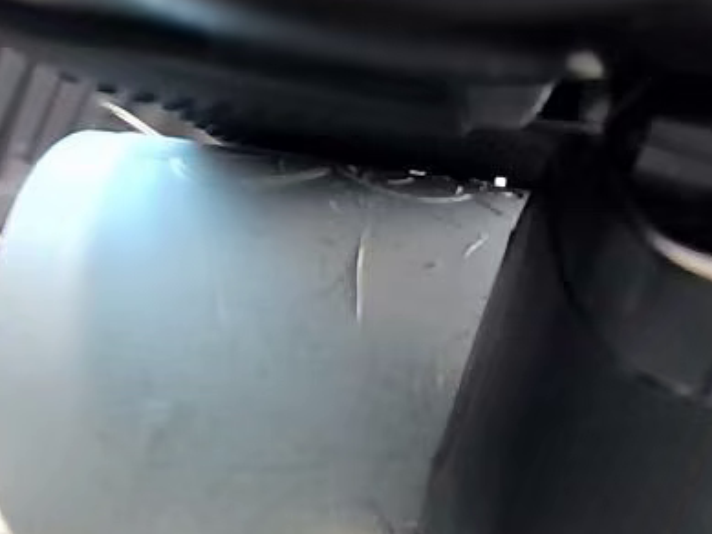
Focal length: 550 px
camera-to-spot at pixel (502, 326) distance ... 0.070 m
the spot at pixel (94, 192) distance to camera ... 0.118 m
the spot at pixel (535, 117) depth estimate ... 0.061 m
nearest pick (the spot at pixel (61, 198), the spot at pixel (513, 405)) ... the spot at pixel (513, 405)
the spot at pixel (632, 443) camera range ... 0.059 m
